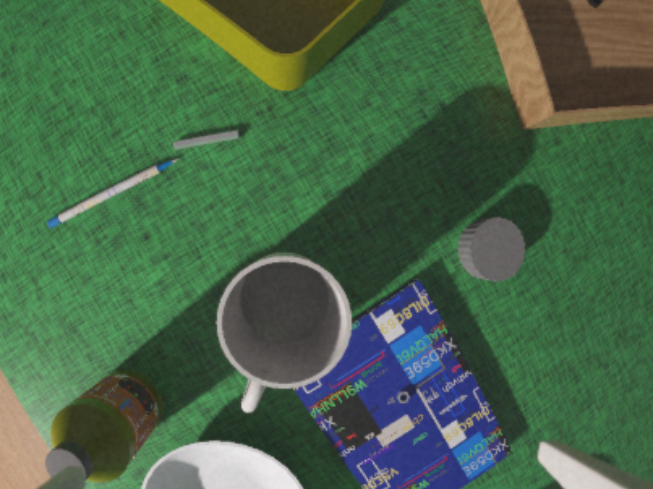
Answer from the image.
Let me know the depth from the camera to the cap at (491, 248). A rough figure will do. 36 centimeters
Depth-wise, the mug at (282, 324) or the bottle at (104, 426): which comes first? the bottle
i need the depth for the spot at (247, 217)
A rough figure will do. 36 centimeters
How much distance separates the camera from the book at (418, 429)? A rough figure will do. 36 centimeters
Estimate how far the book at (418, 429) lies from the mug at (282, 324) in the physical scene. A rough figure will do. 15 centimeters
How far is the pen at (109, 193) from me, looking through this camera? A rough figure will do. 35 centimeters
